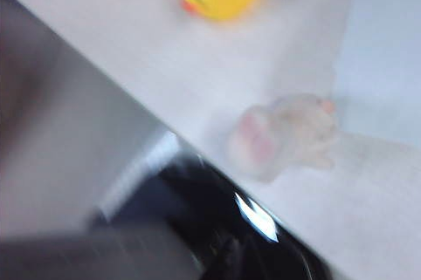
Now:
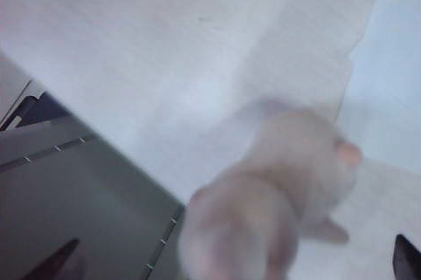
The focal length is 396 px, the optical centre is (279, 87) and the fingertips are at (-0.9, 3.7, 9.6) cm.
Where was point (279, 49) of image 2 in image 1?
[288, 68]
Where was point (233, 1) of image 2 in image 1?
[261, 44]
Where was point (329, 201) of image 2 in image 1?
[317, 135]
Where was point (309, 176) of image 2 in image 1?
[302, 115]
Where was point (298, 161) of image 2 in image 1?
[295, 109]
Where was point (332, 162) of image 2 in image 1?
[316, 110]
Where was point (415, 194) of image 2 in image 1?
[386, 153]
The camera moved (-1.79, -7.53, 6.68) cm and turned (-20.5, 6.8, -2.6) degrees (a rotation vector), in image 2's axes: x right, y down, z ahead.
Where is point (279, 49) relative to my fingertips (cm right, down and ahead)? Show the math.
Same point in image 1: (288, 68)
Lens distortion: small
Without the rotation = (288, 68) rotated by (20.5, -6.8, 2.6) degrees = (243, -84)
Shift in y = -84 − 49 = -133 px
Pixels from centre = -84 − 87 = -171 px
Depth = (focal length × move down − pixels from centre × move ahead) ÷ shift = (396 × (-7.53) − (-171) × 6.68) ÷ (-133) = (-2981.88 − (-1142.28)) ÷ (-133) = -1839.6 ÷ (-133) = 13.8 cm
Right of the camera = (x − centre x) × depth ÷ focal length = (279 − 279) × 13.8 ÷ 396 = 0.0 cm
Down from the camera = (y − centre y) × depth ÷ focal length = (49 − 87) × 13.8 ÷ 396 = -1.3 cm
From the fingertips = (right, down, depth) − fingertips = (0.0, -1.3, 13.8) − (-0.9, 3.7, 9.6) = (0.9, -5.0, 4.2) cm
If I closed now, would that point be between the fingertips? no
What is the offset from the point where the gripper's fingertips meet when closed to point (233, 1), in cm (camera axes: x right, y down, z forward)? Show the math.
Same point in image 1: (261, 44)
Lens distortion: small
Without the rotation = (261, 44) rotated by (20.5, -6.8, 2.6) degrees = (214, -116)
Shift in y = -116 − 1 = -117 px
Pixels from centre = -116 − 87 = -203 px
Depth = (focal length × move down − pixels from centre × move ahead) ÷ shift = (396 × (-7.53) − (-203) × 6.68) ÷ (-117) = (-2981.88 − (-1356.04)) ÷ (-117) = -1625.84 ÷ (-117) = 13.9 cm
Right of the camera = (x − centre x) × depth ÷ focal length = (233 − 279) × 13.9 ÷ 396 = -1.6 cm
Down from the camera = (y − centre y) × depth ÷ focal length = (1 − 87) × 13.9 ÷ 396 = -3.0 cm
From the fingertips = (right, down, depth) − fingertips = (-1.6, -3.0, 13.9) − (-0.9, 3.7, 9.6) = (-0.7, -6.7, 4.3) cm
If I closed now, would that point be between the fingertips? no
